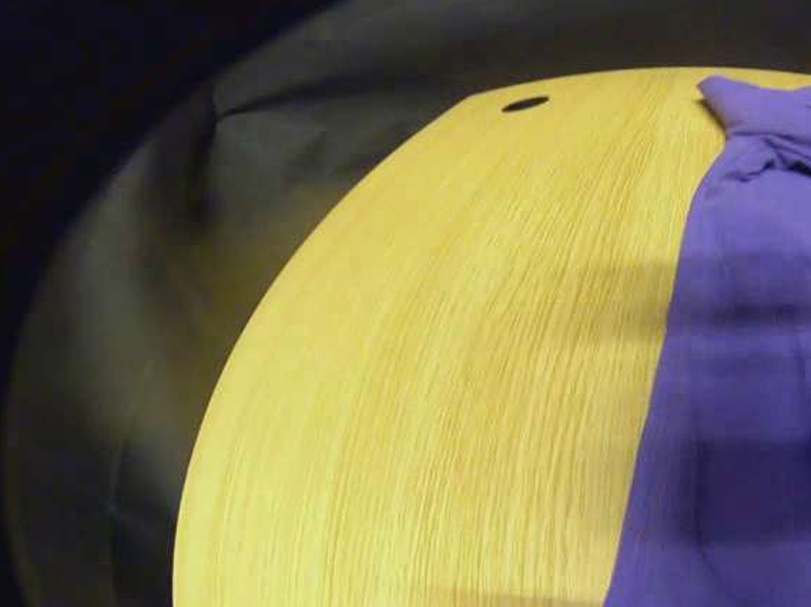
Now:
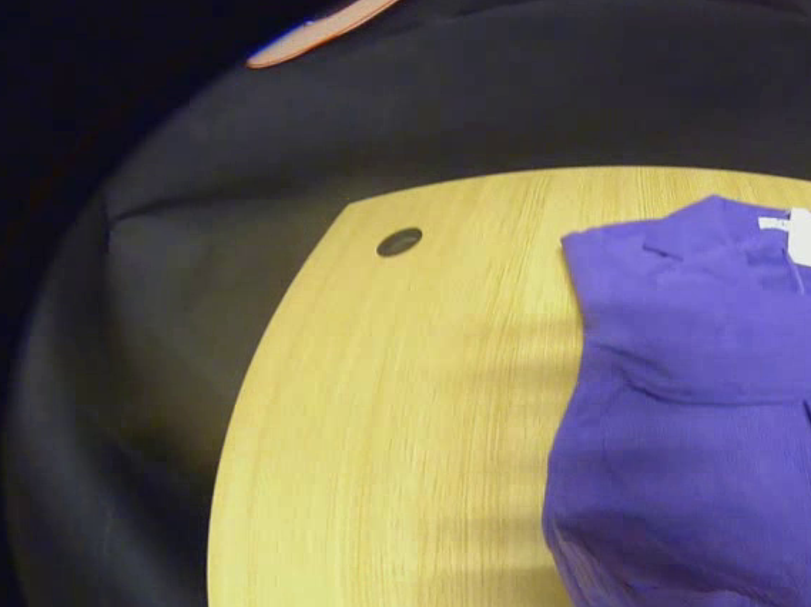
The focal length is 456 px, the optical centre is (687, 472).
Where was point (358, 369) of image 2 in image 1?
[482, 168]
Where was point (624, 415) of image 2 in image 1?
[793, 178]
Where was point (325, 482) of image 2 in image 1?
[418, 245]
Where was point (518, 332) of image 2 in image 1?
[667, 134]
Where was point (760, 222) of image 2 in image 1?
out of view
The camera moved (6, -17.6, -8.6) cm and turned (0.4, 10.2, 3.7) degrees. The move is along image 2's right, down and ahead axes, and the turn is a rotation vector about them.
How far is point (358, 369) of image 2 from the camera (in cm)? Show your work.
Same point in image 1: (482, 168)
Lens distortion: too large to triangulate
Depth by eye ≈ 33.2 cm
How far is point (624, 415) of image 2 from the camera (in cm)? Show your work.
Same point in image 1: (793, 178)
Lens distortion: too large to triangulate
Depth by eye ≈ 33.6 cm
